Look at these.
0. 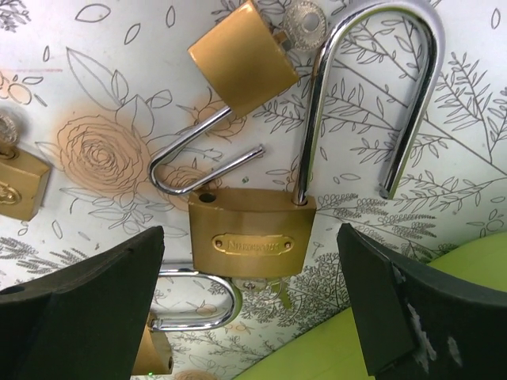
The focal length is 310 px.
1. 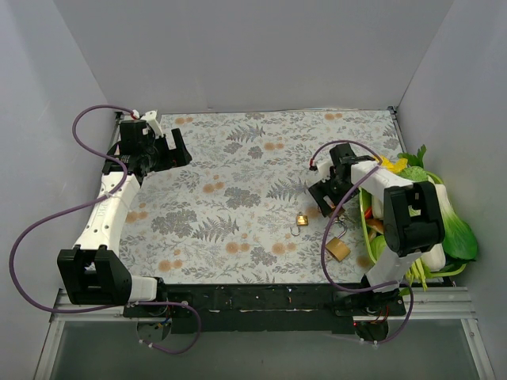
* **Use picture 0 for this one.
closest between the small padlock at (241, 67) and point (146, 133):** the small padlock at (241, 67)
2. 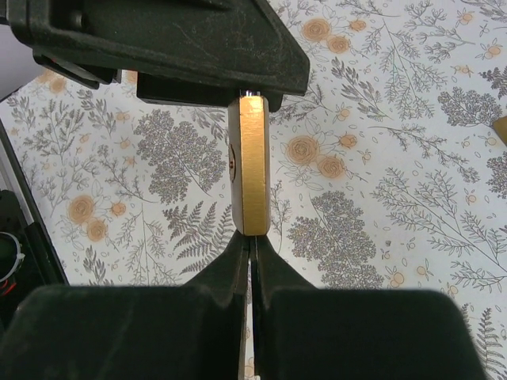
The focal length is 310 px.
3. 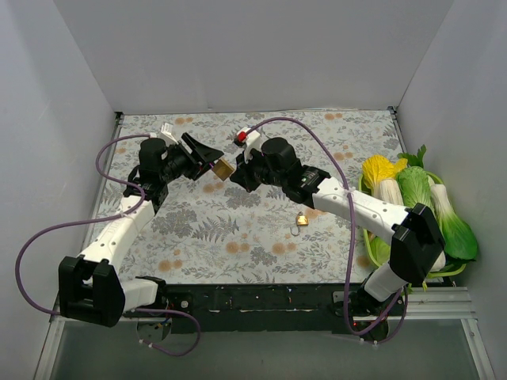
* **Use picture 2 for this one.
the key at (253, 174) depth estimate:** 11.0 centimetres
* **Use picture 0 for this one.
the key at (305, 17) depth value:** 10.4 centimetres
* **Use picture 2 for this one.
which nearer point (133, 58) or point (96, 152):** point (133, 58)
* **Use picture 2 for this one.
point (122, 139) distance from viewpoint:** 43.6 centimetres
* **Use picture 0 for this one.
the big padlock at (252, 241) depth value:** 14.3 centimetres
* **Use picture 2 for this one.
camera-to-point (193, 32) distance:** 9.9 centimetres
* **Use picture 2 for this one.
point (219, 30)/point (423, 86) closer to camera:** point (219, 30)
